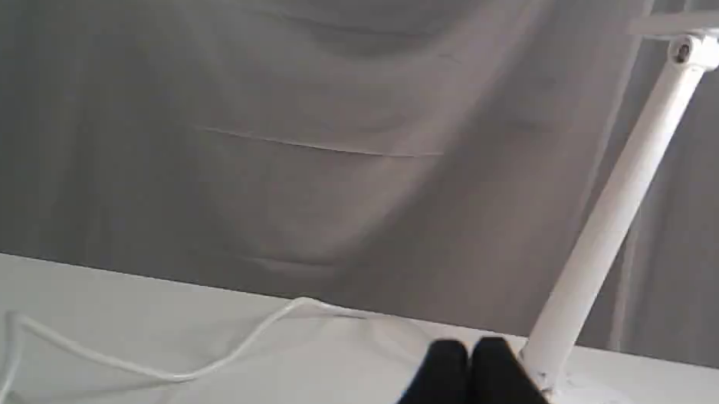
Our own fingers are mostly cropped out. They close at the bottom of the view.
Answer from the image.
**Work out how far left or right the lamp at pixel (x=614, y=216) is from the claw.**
10.8 centimetres right

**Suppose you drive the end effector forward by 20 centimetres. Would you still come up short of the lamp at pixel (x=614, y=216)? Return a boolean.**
true

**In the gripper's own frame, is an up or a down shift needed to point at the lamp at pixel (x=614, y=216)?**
down

